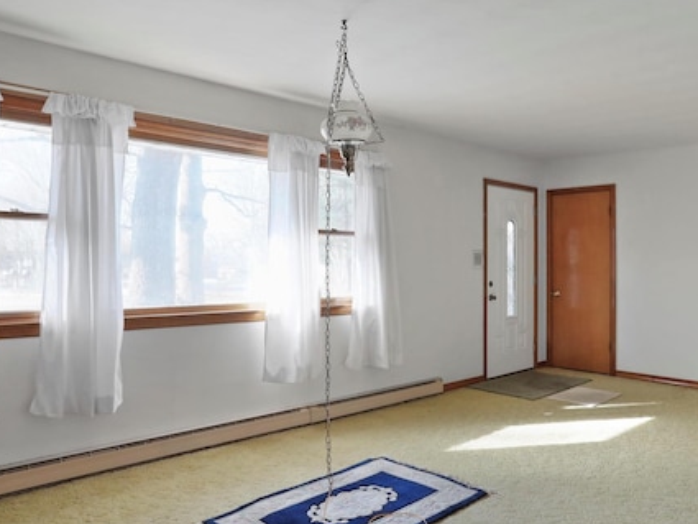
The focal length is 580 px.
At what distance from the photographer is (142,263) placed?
13.4 feet

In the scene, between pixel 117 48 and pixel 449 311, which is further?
pixel 449 311

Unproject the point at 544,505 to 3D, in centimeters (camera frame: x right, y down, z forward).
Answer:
(108, 134, 312)

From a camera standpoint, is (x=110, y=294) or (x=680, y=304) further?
(x=680, y=304)

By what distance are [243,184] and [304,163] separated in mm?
503

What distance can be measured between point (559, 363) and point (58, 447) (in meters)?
5.47

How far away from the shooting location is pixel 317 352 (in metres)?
4.77

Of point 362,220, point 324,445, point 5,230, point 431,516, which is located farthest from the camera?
point 362,220

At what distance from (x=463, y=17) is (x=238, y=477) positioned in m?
3.01

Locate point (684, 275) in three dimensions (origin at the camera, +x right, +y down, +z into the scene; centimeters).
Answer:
(361, 14, 593)

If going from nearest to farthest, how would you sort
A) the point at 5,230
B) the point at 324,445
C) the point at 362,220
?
the point at 5,230
the point at 324,445
the point at 362,220

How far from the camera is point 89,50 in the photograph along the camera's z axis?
12.3 feet

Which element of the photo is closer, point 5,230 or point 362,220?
point 5,230

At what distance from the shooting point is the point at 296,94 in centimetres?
457

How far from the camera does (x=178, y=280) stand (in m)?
4.25

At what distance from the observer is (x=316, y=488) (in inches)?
135

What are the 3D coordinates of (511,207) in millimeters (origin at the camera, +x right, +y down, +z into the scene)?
(1940, -647, 6714)

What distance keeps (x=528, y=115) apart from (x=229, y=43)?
2.72 meters

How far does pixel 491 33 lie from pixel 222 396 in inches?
122

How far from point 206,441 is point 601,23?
12.1ft

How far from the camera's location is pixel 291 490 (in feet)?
11.2

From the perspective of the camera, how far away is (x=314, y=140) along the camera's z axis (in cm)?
480

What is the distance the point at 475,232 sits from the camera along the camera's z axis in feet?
20.6
